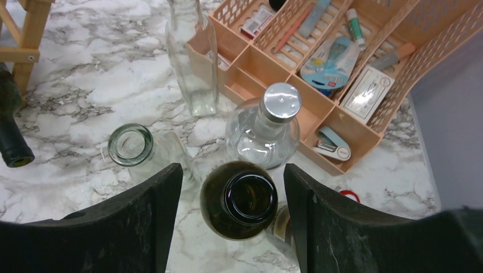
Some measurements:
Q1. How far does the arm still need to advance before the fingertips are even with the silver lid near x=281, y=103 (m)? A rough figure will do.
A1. About 0.07 metres.

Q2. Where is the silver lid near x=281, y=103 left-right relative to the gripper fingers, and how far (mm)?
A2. 37 millimetres to the right.

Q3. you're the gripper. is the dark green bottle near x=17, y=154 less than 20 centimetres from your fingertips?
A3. No.

